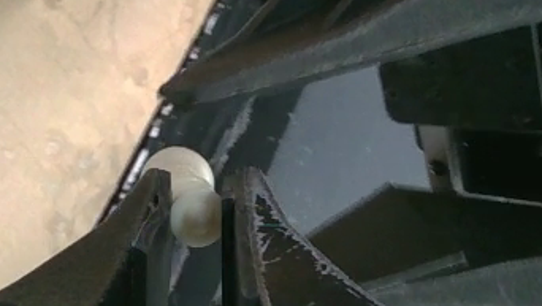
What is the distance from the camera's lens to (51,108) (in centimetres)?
38.6

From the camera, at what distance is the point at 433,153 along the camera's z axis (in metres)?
0.213

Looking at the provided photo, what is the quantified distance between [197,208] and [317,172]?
44.7cm

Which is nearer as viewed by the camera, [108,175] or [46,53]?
[46,53]

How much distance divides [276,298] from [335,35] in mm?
75

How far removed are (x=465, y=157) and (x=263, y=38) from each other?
0.271 feet

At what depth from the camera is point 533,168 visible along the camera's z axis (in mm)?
191

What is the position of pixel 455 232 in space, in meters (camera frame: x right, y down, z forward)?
(0.046, 0.019, 0.175)

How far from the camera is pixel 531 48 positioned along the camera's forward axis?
6.61 inches

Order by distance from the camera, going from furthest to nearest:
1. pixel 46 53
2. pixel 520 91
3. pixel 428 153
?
1. pixel 46 53
2. pixel 428 153
3. pixel 520 91

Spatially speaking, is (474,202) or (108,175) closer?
(474,202)

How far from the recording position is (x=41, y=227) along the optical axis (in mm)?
390

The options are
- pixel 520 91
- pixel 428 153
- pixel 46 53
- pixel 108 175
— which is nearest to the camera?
pixel 520 91

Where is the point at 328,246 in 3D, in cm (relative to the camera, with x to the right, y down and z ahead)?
(1.5, 2.3, 18.0)

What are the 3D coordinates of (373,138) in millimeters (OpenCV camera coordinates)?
(94, -15, 640)

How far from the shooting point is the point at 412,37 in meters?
0.141

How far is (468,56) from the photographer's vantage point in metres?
0.181

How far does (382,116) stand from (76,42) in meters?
0.340

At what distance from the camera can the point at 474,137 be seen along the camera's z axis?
206 mm

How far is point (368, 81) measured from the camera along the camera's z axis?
2.056ft

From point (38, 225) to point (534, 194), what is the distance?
0.285 m
